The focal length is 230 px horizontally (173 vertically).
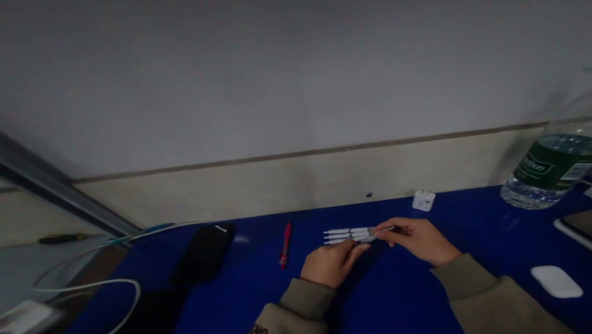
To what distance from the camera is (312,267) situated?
0.32 metres

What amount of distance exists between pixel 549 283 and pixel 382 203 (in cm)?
34.0

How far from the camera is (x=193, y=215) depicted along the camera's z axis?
598 millimetres

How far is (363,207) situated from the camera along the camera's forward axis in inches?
20.36

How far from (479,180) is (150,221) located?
805 millimetres

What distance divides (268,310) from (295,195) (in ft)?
1.04

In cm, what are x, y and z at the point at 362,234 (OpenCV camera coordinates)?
(13.1, 17.6, 42.0)

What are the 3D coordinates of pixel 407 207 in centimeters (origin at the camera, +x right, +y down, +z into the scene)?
(25.9, 12.3, 49.0)

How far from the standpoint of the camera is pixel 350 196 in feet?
1.75

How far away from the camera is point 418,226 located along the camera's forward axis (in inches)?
12.27

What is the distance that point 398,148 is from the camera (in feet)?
1.51

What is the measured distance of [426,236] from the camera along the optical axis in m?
0.30

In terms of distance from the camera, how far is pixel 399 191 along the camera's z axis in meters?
0.51

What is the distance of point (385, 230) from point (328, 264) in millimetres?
112

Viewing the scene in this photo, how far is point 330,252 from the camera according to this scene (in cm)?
31.7

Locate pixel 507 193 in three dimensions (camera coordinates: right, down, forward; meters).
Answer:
(0.456, 0.069, 0.416)
